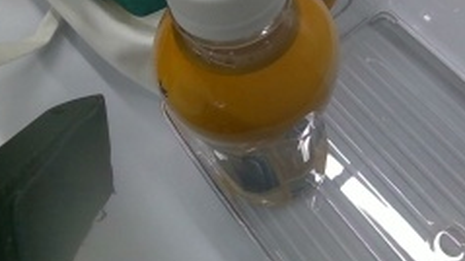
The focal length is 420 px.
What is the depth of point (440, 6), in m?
0.274
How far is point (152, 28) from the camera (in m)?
0.216
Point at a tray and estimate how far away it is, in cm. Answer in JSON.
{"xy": [397, 244], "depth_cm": 21.8}
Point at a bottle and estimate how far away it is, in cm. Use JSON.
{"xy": [246, 45], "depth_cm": 10.5}
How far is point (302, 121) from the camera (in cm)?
12.8
